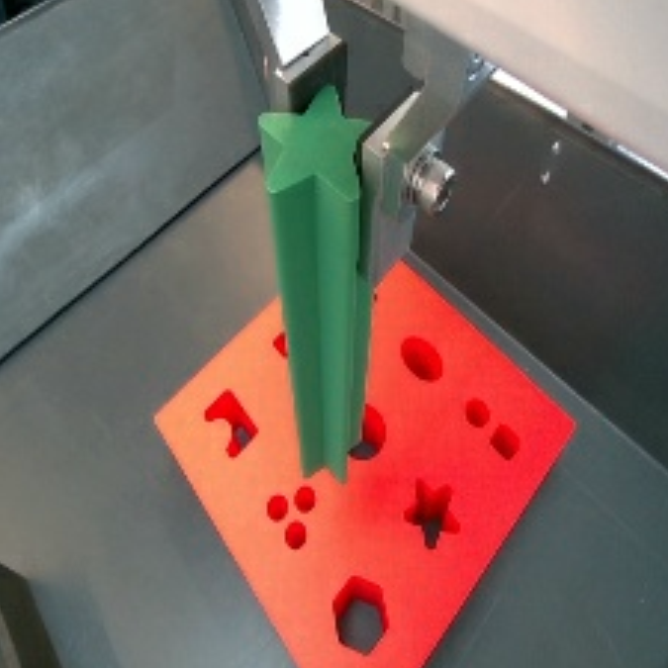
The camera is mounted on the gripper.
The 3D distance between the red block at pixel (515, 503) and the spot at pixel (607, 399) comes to 135 mm.
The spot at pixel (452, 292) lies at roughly 470 mm from the camera.
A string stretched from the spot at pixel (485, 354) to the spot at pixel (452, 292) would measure 99 mm.
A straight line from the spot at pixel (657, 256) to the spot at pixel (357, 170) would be 294 mm long.
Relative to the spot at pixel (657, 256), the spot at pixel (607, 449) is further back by 75 mm.
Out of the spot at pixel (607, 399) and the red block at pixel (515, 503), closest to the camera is the red block at pixel (515, 503).
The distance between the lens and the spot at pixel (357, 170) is 121 mm.
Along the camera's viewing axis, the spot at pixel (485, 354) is 381 mm out.
